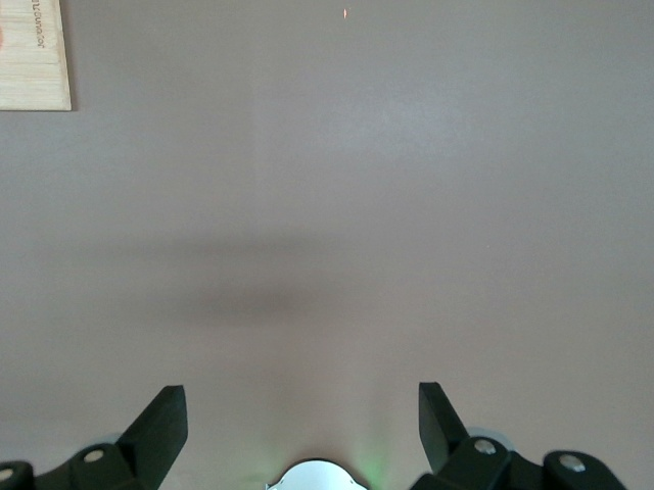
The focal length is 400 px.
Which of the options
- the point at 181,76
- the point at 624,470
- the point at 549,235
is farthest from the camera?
the point at 624,470

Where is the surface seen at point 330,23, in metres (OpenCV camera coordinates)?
(0.001, -0.326, 0.575)

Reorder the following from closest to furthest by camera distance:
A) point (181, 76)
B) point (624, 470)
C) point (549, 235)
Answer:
point (181, 76) < point (549, 235) < point (624, 470)

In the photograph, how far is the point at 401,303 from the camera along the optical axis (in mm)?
655

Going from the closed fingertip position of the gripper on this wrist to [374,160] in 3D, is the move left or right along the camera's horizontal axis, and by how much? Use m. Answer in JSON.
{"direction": "right", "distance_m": 0.080}

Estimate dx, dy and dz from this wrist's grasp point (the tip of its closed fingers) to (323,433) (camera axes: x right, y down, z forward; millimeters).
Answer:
(0, 274, 539)

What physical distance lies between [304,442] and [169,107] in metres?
0.608

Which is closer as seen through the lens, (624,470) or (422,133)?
(422,133)

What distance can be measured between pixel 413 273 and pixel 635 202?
36.5 cm

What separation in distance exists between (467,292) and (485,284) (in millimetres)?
32

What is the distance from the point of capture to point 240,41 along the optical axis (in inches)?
22.85

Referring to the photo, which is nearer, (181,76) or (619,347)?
(181,76)

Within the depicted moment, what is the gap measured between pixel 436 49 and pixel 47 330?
0.779 m

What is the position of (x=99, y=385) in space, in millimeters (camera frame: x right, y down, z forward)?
(-404, 244, 688)

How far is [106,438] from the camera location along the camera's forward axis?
0.708m

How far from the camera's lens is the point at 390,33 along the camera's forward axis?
1.890 ft

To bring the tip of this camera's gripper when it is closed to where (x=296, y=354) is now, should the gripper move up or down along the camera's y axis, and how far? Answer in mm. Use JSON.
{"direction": "down", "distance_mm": 125}

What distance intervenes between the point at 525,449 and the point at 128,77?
0.911m

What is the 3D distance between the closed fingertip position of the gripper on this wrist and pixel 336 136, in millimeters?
497

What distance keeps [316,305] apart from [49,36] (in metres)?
0.569

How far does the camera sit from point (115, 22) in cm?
57.7

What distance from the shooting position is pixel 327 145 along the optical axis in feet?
1.993

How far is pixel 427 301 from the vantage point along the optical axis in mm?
654

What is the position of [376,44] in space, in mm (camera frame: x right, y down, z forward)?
(69, -298, 579)

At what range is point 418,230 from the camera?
0.631 metres

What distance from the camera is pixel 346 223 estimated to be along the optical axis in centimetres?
63.0
